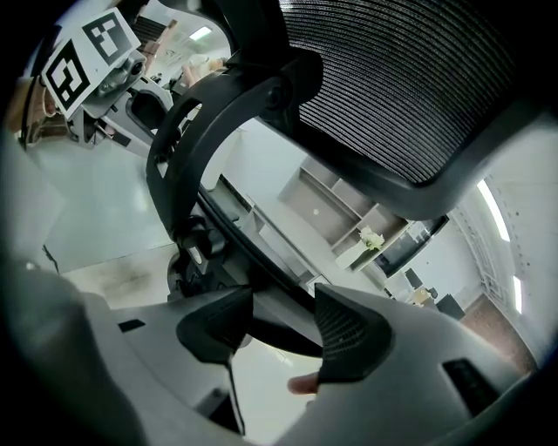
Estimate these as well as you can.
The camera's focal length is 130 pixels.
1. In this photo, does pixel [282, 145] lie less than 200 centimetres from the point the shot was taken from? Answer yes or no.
yes
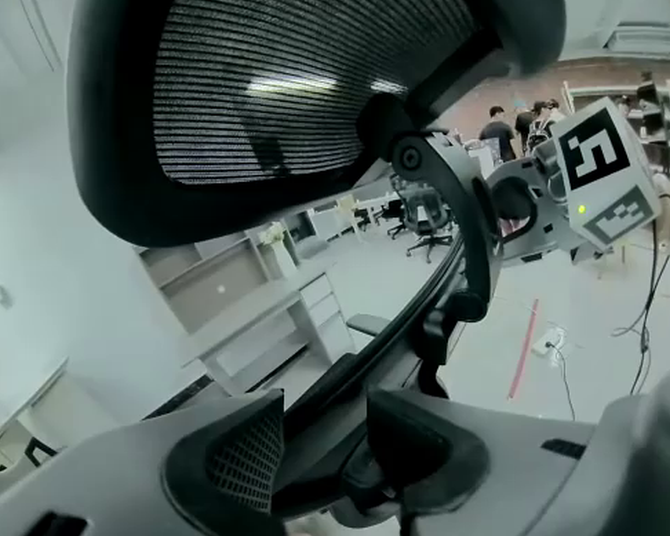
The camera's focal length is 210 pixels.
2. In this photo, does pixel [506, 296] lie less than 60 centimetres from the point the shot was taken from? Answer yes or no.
no
